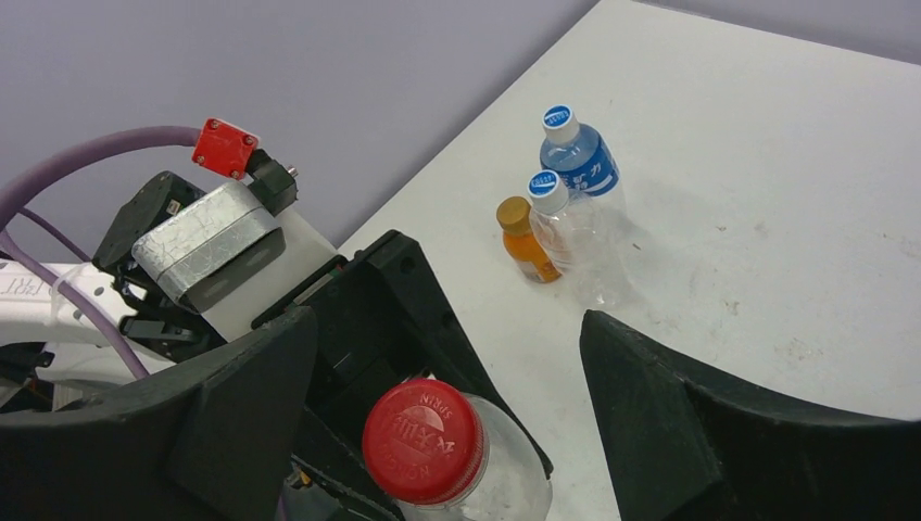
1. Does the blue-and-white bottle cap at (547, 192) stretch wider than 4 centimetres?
no
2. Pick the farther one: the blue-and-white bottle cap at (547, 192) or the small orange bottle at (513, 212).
the small orange bottle
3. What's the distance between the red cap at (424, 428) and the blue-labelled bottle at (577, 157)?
38.3 centimetres
